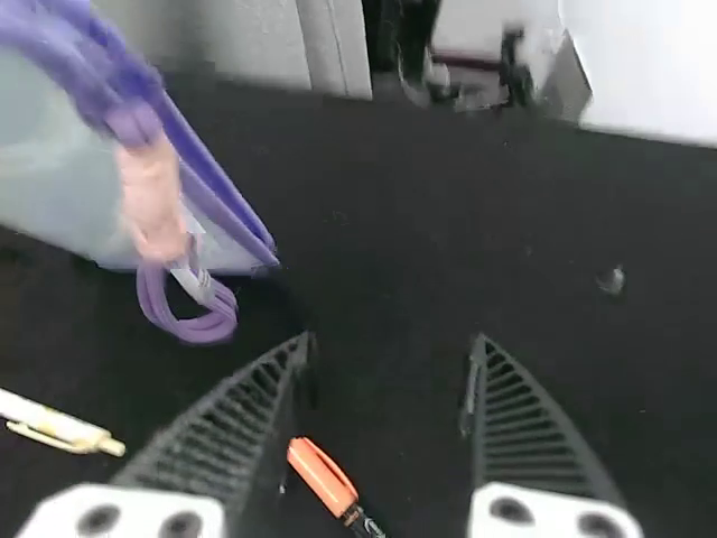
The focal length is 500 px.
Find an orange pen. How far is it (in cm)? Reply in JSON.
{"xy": [332, 487], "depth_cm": 25.6}
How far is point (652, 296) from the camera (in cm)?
34.7
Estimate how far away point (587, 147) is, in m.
0.44
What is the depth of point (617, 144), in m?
0.44
